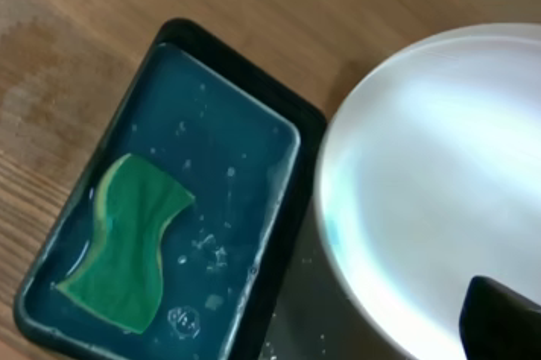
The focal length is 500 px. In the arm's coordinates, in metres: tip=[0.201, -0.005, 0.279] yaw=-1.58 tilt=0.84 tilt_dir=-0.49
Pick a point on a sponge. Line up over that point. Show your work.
Sponge: pixel (113, 286)
Spot straight below the gripper: (24, 274)
Offset right in the picture ≈ 0.063 m
Offset up in the picture ≈ -0.008 m
Picture right, in the arm's axes = (cos(yaw), sin(yaw)) = (cos(-1.58), sin(-1.58)) = (-0.009, -1.000)
Picture up, in the arm's axes = (-sin(yaw), cos(yaw)) = (1.000, -0.009)
Move = offset right × picture right + offset up × picture up = 0.063 × (-0.009, -1.000) + (-0.008) × (1.000, -0.009) = (-0.009, -0.063) m
New position = tip + move = (0.201, -0.005) + (-0.009, -0.063) = (0.192, -0.068) m
Length of the move = √((-0.009)² + (-0.063)²) = 0.064 m
Lined up to begin with (within 0.02 m)? 0.064 ≥ 0.02, so no
